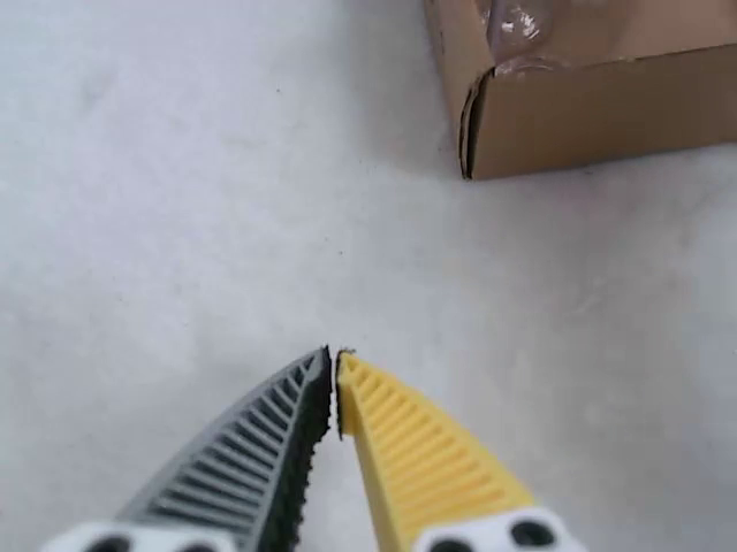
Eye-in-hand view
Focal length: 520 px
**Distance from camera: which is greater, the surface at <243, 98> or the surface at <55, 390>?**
the surface at <243, 98>

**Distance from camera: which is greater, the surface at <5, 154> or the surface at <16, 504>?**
the surface at <5, 154>

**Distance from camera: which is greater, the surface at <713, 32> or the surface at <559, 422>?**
the surface at <713, 32>

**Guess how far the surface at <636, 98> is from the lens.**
approx. 6.0in

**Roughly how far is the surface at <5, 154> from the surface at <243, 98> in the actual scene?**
approx. 3.9in

